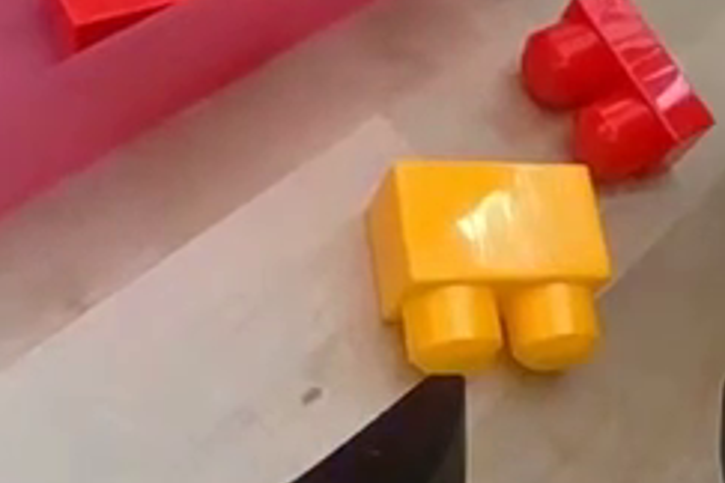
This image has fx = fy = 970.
Query: To crop away whatever lies beyond the yellow block seen at [487, 228], on the side opposite the red block seen at [601, 67], which edge of the image would you trim, left or right?
Result: left
Query: If this picture were rotated 180 degrees, would the red block seen at [601, 67] end up to the left or right of the yellow block seen at [487, 228]?
Result: left
Query: If this picture were rotated 90 degrees counterclockwise, which of the yellow block seen at [487, 228] or the red block seen at [601, 67] would be further left?
Result: the red block
